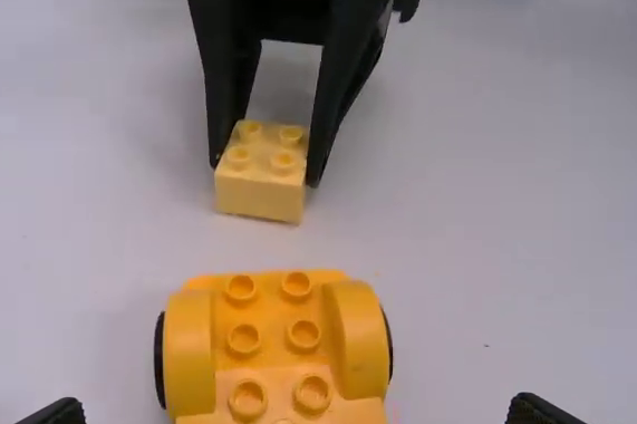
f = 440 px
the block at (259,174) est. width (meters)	0.03
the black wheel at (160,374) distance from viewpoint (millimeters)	112
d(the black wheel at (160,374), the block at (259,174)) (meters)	0.08
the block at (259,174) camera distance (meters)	0.16
